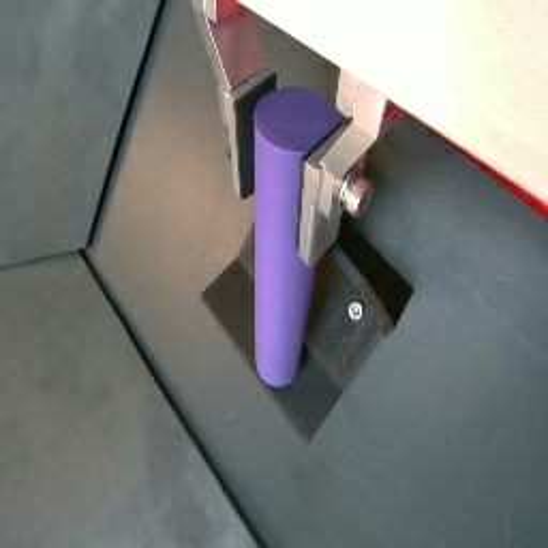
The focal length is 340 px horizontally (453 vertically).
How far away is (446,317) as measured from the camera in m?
0.218

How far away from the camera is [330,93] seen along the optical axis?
0.787 feet

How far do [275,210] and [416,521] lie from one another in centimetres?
21.5

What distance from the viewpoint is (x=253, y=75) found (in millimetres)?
136

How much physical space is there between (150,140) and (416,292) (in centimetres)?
26.5

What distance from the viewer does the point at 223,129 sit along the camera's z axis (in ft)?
0.945

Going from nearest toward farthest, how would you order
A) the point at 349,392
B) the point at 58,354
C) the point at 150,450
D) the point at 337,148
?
1. the point at 337,148
2. the point at 349,392
3. the point at 150,450
4. the point at 58,354

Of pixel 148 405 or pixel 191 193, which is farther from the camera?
pixel 148 405

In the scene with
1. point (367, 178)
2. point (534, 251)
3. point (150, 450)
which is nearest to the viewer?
point (534, 251)

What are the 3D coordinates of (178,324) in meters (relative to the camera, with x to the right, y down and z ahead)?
(-0.091, 0.039, 0.341)

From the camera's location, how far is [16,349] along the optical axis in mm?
365

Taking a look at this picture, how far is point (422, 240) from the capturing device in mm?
221

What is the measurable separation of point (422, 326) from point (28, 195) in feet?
1.316

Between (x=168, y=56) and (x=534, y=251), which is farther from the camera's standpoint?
(x=168, y=56)

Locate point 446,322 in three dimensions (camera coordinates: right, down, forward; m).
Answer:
(0.118, 0.024, 0.219)

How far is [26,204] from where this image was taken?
0.365 metres

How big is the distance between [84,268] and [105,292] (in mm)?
35

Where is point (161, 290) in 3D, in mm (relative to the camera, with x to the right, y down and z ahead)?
(-111, 13, 347)

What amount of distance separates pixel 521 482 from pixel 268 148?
0.223m

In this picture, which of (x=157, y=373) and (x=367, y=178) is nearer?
(x=367, y=178)

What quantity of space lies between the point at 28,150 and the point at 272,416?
1.043 ft

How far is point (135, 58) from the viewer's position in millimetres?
315

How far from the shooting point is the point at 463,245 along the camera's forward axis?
20.9 centimetres
